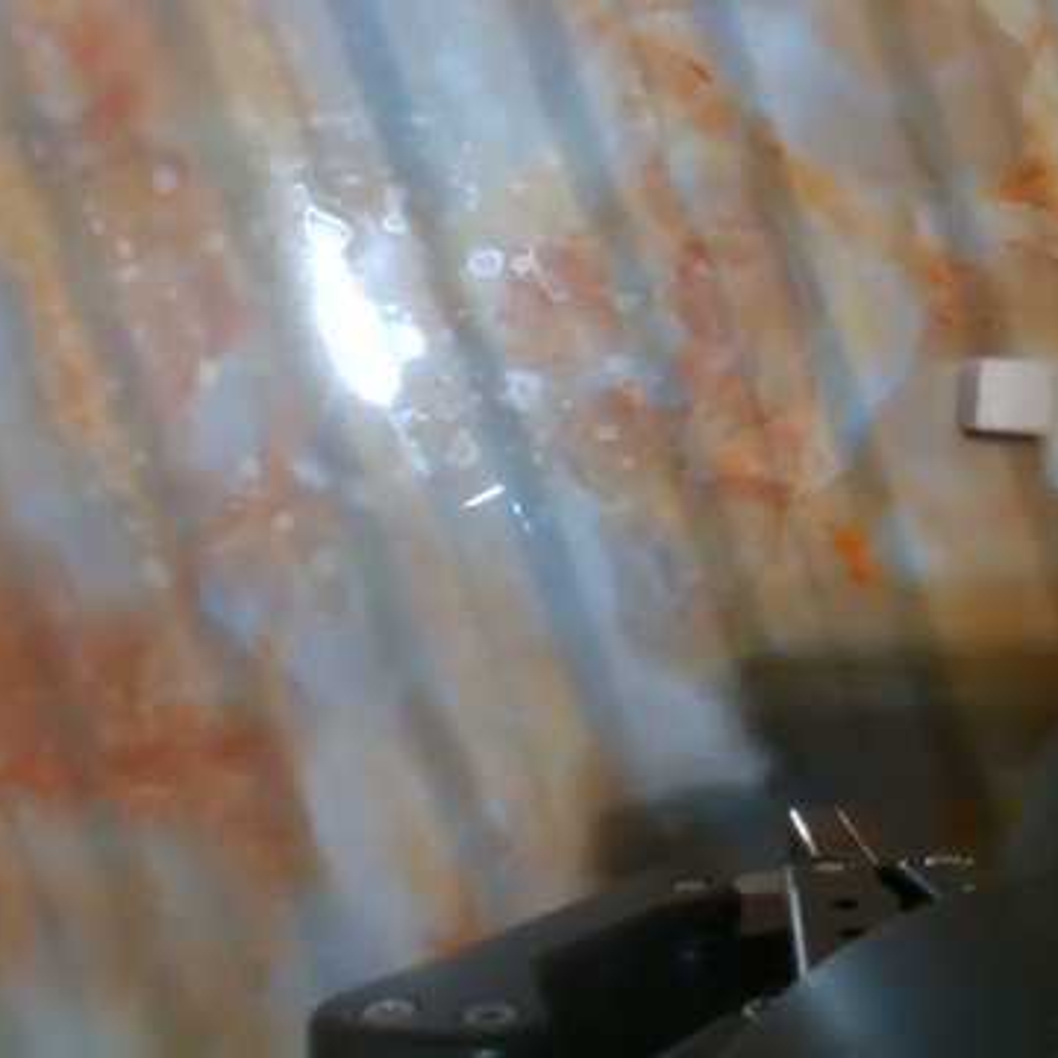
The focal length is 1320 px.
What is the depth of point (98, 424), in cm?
35.5
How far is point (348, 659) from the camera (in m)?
0.362
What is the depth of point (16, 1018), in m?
0.360
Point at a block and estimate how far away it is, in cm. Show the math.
Pixel: (1000, 383)
Opposite edges: (962, 398), (1050, 398)
Size in the image = 1050 − 962 = 88 px
True size ≈ 2.3 cm
Depth = focal length × true size ÷ size in the image = 1320 × 2.3 ÷ 88 = 34.5 cm
